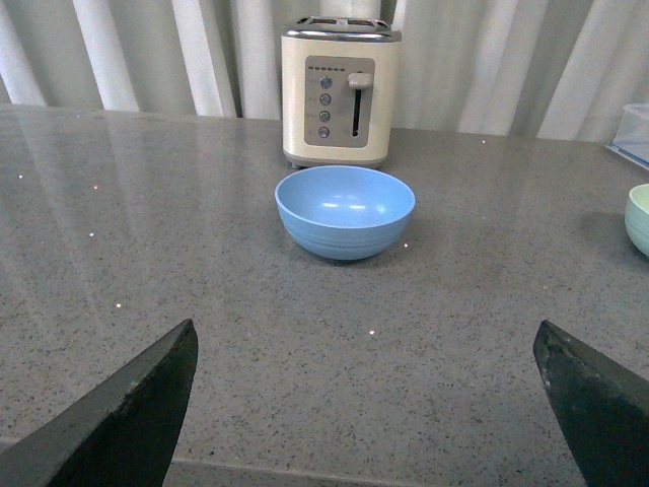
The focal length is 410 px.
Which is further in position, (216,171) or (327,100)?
(216,171)

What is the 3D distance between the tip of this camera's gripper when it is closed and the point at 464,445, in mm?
175

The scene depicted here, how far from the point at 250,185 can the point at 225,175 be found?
0.166 ft

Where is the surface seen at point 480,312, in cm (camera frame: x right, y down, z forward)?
(13.1, 5.3, 33.9)

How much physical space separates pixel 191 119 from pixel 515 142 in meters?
0.633

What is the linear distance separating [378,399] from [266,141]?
552mm

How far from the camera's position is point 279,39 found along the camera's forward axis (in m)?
0.744

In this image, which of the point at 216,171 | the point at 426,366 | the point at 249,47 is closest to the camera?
the point at 426,366

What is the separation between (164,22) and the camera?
0.743m

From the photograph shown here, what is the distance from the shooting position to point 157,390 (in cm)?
7.9

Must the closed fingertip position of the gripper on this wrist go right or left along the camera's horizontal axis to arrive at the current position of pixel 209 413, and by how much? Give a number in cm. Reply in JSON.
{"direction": "left", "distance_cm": 7.9}

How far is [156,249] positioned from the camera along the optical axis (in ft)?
1.341

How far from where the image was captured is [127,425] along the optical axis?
7.0 cm

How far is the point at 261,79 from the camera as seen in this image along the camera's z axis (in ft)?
2.531

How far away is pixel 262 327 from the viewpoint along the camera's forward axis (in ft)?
1.033

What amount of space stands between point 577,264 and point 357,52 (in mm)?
346

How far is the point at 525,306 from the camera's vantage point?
347 millimetres

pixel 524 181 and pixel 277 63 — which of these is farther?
pixel 277 63

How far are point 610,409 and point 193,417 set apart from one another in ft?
0.737

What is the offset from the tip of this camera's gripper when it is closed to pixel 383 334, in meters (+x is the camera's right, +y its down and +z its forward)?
(0.037, 0.044, 0.211)

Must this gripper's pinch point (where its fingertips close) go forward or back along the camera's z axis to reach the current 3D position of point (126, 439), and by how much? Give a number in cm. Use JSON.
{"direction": "back", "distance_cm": 3.2}

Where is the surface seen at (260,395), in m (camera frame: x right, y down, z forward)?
(-0.041, 0.093, 0.259)

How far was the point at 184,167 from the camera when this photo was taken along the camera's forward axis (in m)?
0.593

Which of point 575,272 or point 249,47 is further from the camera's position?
point 249,47

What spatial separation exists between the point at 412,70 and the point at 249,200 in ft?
1.398

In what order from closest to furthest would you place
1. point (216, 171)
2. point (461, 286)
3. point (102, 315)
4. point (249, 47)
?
point (102, 315), point (461, 286), point (216, 171), point (249, 47)

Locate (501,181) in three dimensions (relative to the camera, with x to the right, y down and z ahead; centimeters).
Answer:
(26.2, -10.1, 59.5)
